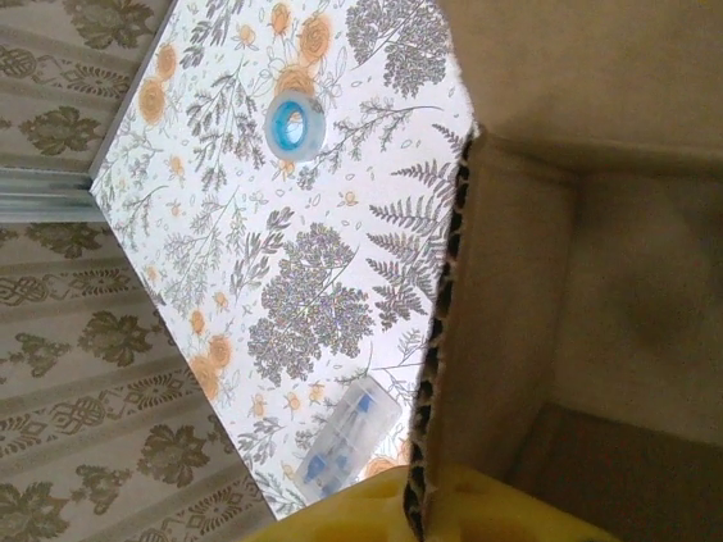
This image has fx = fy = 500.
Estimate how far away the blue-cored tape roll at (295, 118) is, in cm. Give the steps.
True span ~ 4.9 cm
Edges: (294, 91), (294, 160)
Span in the image = 160 - 91 = 69 px
Depth = focal length * true span / span in the image = 500 * 4.9 / 69 = 35.5 cm
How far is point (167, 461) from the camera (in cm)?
50.3
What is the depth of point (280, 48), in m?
0.377
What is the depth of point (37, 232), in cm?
54.2
